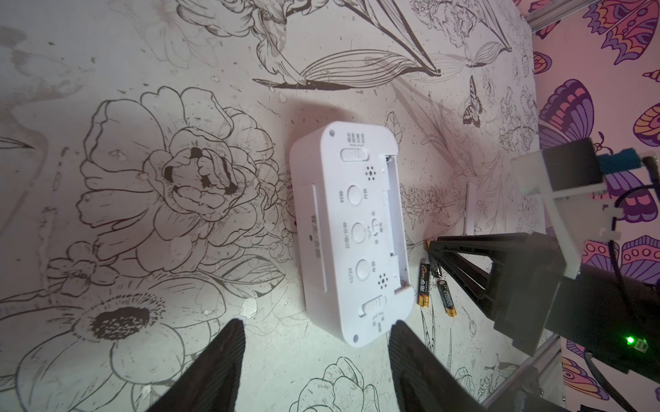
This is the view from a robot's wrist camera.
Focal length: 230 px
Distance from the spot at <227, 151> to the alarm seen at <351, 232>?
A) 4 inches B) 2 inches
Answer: A
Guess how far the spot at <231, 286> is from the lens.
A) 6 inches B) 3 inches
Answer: A
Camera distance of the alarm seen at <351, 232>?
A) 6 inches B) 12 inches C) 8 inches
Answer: A
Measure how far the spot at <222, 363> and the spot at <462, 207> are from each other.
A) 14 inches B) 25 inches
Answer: A
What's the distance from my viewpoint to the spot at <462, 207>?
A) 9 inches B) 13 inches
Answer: B
